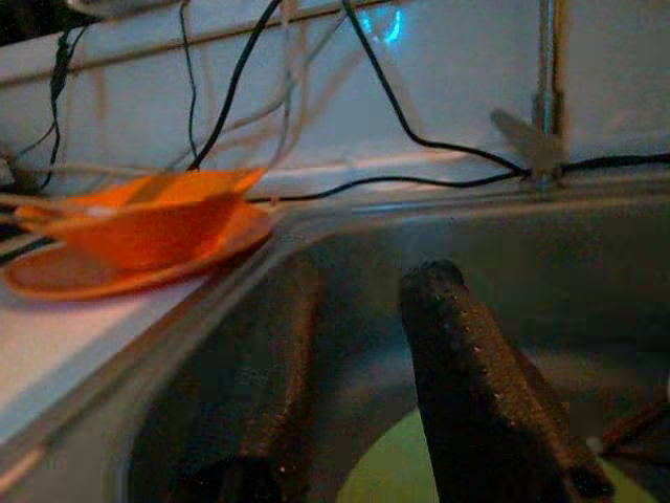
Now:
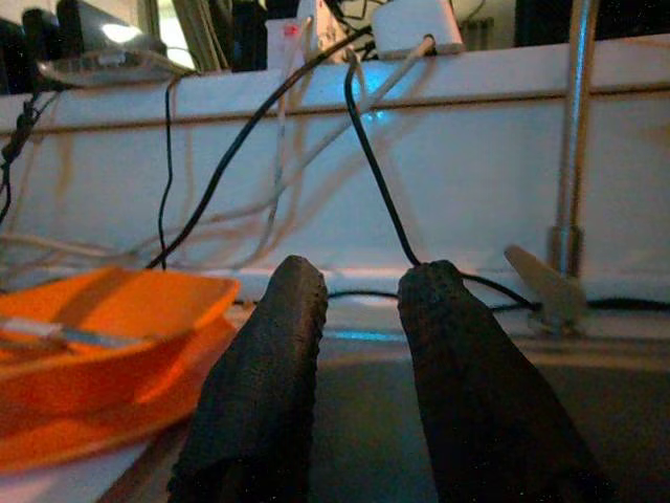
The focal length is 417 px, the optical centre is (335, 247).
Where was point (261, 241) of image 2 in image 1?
[279, 143]
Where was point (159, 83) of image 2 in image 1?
[173, 4]
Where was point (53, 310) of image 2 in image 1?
[116, 206]
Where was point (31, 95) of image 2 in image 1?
[63, 32]
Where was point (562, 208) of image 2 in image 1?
[543, 71]
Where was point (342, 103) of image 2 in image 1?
[337, 1]
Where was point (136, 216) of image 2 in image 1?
[169, 134]
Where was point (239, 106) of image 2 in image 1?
[245, 17]
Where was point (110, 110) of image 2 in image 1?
[133, 37]
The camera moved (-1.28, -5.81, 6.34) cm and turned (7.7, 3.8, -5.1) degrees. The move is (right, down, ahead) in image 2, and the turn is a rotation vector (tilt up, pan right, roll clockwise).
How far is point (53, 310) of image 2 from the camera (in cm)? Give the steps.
Same point in image 1: (116, 206)
Lens distortion: small
With the camera's turn undone = (116, 206) rotated by (-7.7, -3.8, 5.1) degrees = (83, 241)
Parallax in y = 241 - 310 = -69 px
Pixels from centre = 241 - 247 = -6 px
Depth = (focal length * move down - pixels from centre * move ahead) / parallax = (417 * (-5.81) - (-6) * 6.34) / (-69) = (-2422.77 - (-38.04)) / (-69) = -2384.73 / (-69) = 34.6 cm
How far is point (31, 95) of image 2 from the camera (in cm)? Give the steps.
Same point in image 1: (63, 32)
Lens distortion: small
With the camera's turn undone = (63, 32) rotated by (-7.7, -3.8, 5.1) degrees = (58, 68)
Parallax in x = 58 - 31 = 27 px
Pixels from centre = 58 - 335 = -277 px
Depth = (focal length * move right - pixels from centre * move ahead) / parallax = (417 * (-1.28) - (-277) * 6.34) / 27 = (-533.76 - (-1756.18)) / 27 = 1222.42 / 27 = 45.3 cm
